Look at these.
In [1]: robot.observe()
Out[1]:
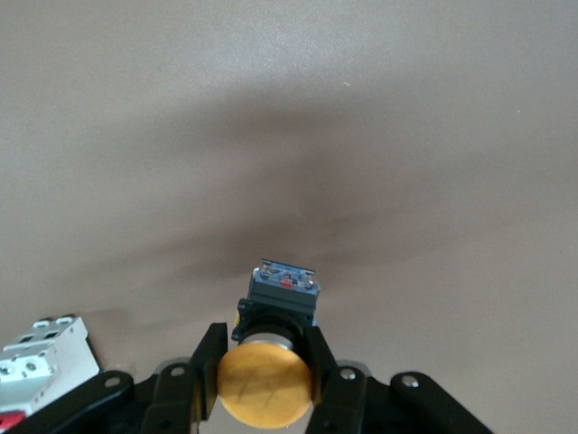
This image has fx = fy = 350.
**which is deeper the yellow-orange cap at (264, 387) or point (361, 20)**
Point (361, 20).

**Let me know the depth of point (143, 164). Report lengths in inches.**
8.6 in.

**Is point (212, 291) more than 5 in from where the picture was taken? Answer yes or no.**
Yes.

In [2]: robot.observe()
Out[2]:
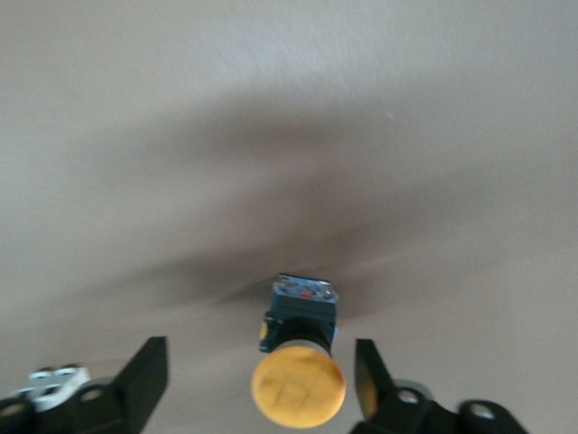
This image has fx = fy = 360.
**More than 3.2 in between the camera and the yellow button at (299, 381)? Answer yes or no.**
Yes.

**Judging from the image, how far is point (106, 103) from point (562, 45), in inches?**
9.2 in.

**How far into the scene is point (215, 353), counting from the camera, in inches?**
9.2 in.

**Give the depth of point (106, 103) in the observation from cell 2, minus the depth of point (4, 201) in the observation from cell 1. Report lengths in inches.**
-1.5 in.

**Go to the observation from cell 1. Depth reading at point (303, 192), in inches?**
9.0 in.

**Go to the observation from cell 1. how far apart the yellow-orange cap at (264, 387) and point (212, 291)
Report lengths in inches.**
5.2 in.

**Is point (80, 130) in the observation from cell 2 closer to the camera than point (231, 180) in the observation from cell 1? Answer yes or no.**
Yes.

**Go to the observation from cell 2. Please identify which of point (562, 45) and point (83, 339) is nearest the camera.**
Point (562, 45).

